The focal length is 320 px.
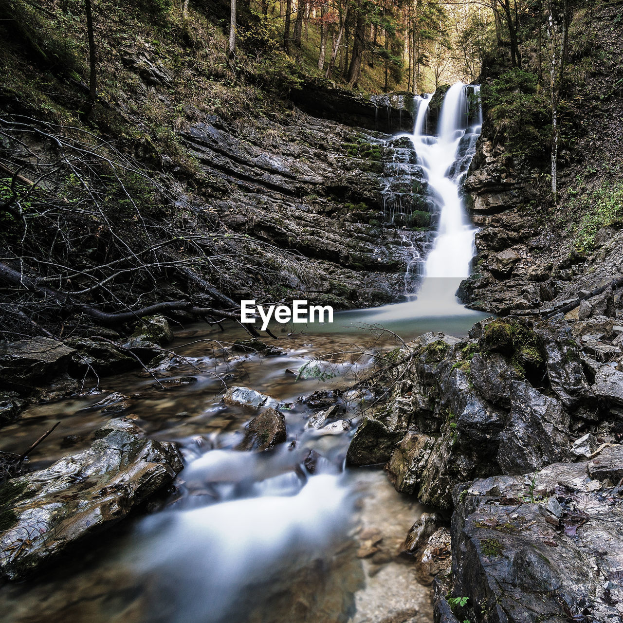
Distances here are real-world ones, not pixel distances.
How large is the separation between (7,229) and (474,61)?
107 feet

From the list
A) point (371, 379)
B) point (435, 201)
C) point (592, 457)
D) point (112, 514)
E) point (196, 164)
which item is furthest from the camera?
point (435, 201)

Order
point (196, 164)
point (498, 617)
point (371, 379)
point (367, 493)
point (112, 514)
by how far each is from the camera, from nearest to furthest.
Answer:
1. point (498, 617)
2. point (112, 514)
3. point (367, 493)
4. point (371, 379)
5. point (196, 164)

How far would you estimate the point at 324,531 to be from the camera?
2822 millimetres

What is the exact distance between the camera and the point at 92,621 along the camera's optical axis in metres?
2.01

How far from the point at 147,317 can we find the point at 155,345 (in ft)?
4.81

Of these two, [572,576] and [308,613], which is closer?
[572,576]

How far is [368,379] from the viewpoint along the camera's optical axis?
437cm

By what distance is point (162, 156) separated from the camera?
34.8 ft

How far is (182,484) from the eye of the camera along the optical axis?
3189 millimetres

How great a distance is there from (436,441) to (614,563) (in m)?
1.71

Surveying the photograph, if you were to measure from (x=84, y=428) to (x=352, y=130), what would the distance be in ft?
60.9

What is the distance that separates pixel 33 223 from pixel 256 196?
28.4 ft

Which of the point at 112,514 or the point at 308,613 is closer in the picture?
the point at 308,613

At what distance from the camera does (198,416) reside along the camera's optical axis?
4.34 meters

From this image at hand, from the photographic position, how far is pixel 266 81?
1581 cm

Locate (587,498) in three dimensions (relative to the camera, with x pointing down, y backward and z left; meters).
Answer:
(0.92, -1.58, -1.36)

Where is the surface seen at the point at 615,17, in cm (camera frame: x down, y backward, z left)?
(-1162, -1273, -1204)

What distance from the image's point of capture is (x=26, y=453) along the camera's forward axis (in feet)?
9.52

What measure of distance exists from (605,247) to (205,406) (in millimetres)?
10044

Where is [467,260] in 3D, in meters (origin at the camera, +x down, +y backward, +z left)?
(-2.05, -12.84, -6.20)

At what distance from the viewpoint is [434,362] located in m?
3.46
